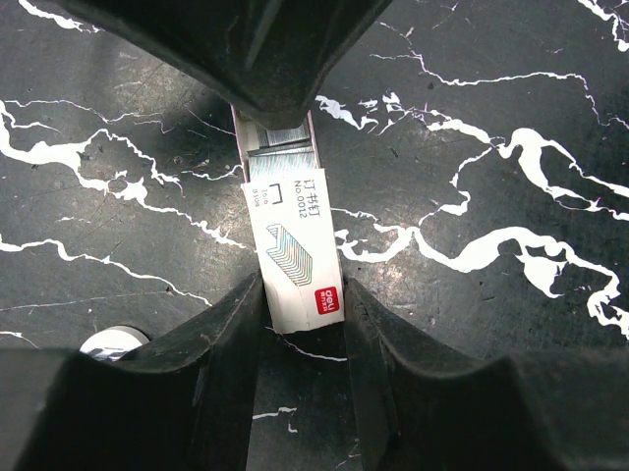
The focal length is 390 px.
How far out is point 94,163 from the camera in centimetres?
14.9

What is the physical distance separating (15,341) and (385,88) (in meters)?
0.176

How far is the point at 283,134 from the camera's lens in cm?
14.3

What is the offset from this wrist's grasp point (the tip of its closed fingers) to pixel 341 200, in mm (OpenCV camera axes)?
(15, -34, 4)

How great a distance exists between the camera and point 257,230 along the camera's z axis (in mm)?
133

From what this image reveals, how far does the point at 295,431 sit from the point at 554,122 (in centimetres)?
16.3

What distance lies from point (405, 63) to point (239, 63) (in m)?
0.093

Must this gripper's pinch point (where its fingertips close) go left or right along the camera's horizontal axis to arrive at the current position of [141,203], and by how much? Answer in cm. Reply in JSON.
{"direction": "left", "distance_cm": 6.3}

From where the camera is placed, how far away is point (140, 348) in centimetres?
7.9

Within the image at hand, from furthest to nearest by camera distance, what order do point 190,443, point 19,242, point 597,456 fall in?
point 19,242 > point 190,443 > point 597,456

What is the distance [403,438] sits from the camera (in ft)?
0.202

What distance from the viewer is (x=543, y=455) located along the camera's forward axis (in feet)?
0.097

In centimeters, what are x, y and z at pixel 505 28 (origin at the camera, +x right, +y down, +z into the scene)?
(8.1, -8.5, 15.5)

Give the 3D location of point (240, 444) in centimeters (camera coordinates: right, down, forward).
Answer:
(-1.7, 5.3, 9.8)

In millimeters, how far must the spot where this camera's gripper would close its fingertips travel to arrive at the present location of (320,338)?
22

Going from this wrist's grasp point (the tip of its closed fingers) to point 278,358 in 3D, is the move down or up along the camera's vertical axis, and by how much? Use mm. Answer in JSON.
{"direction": "down", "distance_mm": 29}

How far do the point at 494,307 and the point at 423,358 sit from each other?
99mm

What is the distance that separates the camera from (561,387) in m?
0.032

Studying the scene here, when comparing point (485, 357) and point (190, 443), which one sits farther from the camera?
point (485, 357)

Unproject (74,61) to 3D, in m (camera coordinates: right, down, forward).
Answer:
(-0.091, -0.069, 0.149)

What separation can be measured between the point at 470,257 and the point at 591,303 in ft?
0.179

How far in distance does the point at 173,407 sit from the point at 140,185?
11.7cm

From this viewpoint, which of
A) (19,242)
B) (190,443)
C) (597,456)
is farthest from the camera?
(19,242)

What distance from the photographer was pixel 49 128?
0.149m

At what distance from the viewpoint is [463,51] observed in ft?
0.508

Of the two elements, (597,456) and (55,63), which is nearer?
(597,456)

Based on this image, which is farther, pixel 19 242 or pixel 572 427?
pixel 19 242
